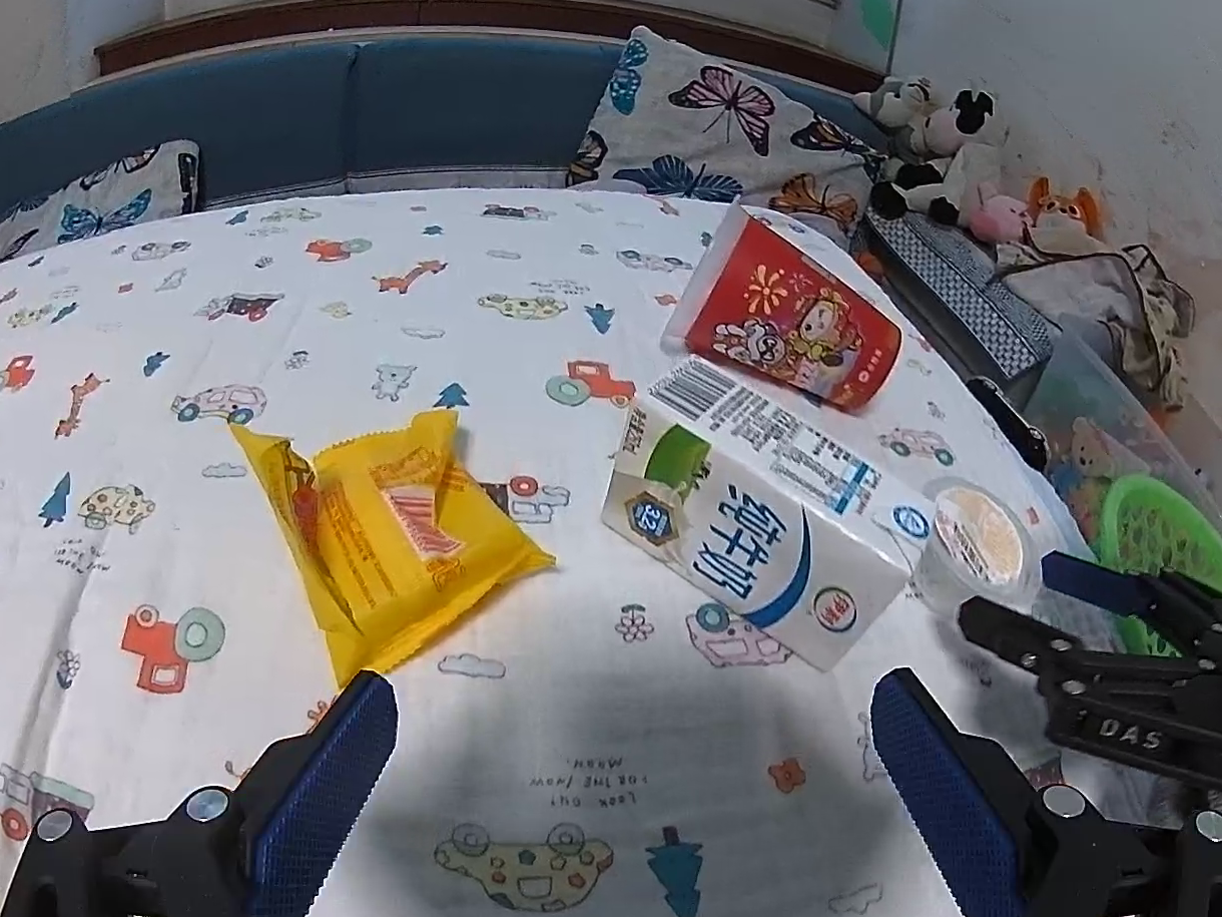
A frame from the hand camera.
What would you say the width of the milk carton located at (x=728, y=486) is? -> About 0.074 m.
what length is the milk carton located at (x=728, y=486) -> I'd guess 0.105 m.
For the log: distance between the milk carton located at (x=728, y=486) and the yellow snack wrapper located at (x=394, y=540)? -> ~0.109 m
